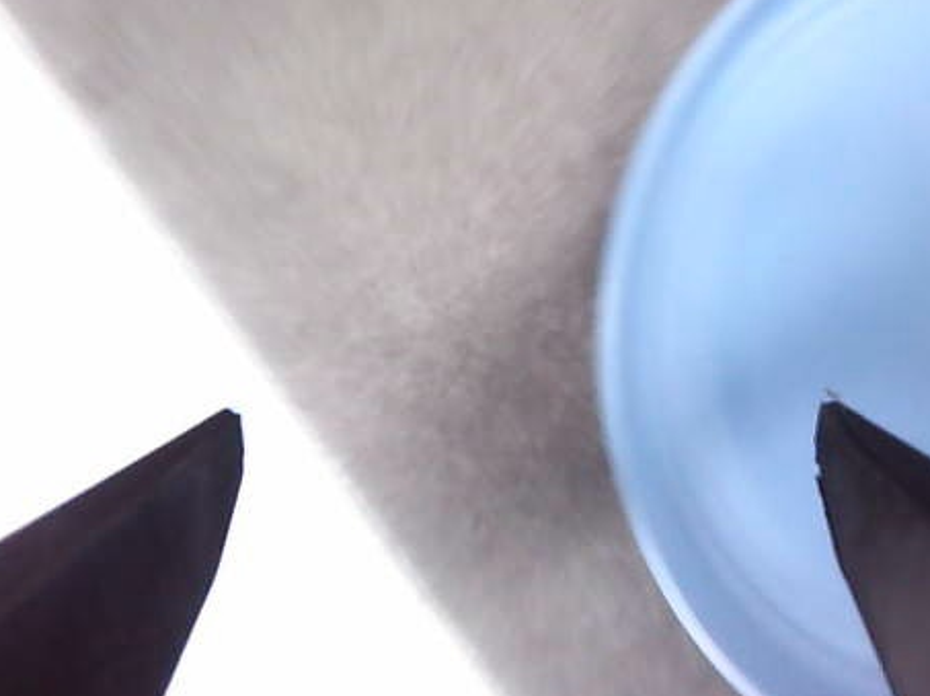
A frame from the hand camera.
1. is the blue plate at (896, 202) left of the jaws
no
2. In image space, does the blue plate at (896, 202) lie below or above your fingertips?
above
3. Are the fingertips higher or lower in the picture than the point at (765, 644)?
higher
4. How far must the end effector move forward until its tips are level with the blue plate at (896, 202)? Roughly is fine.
~7 centimeters
